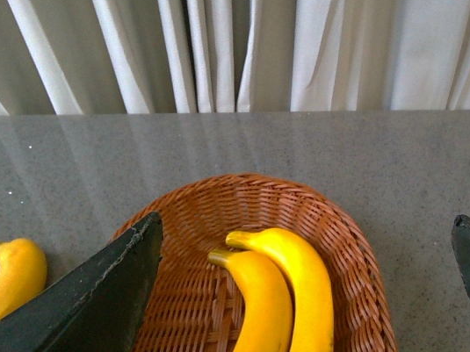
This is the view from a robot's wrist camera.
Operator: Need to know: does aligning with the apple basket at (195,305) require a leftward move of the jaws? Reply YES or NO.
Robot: YES.
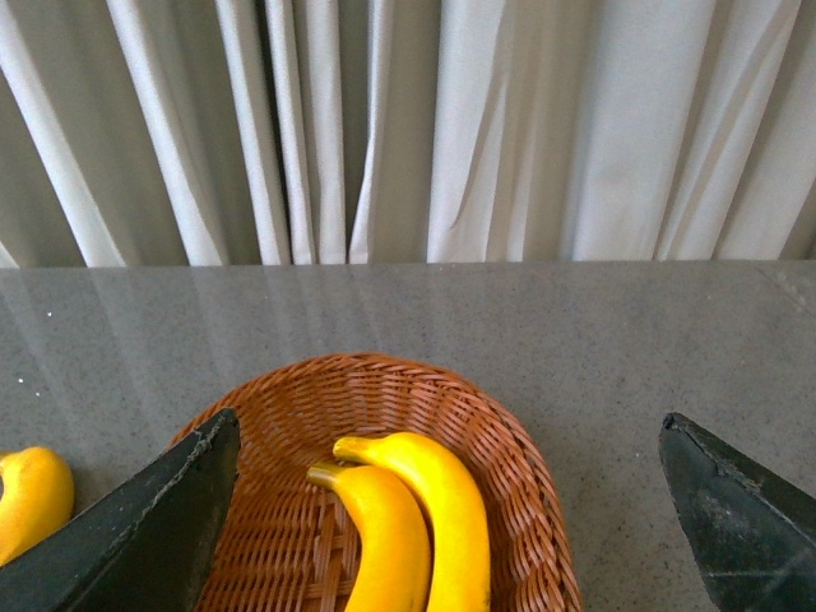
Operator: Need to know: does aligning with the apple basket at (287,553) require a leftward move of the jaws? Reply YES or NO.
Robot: YES.
